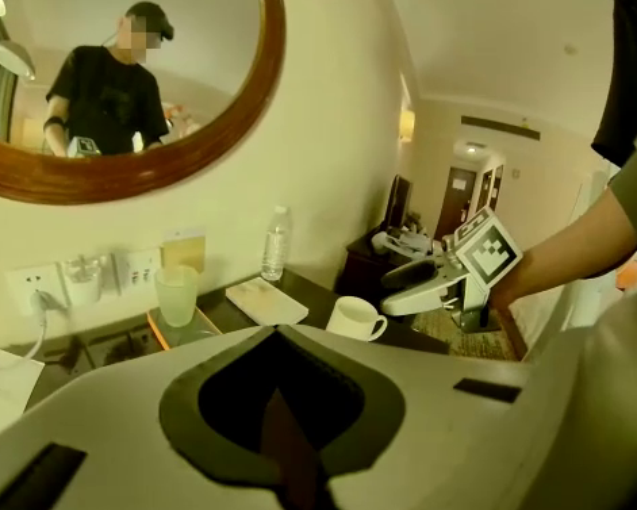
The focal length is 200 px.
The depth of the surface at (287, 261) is 0.762 m.
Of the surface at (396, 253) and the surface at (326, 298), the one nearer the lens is the surface at (326, 298).
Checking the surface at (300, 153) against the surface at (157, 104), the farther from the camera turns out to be the surface at (300, 153).
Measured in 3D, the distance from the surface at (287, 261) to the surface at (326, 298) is 0.245 m.
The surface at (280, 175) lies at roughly 0.562 m from the camera.
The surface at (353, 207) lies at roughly 1.234 m from the camera.
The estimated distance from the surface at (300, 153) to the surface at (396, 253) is 0.950 m.
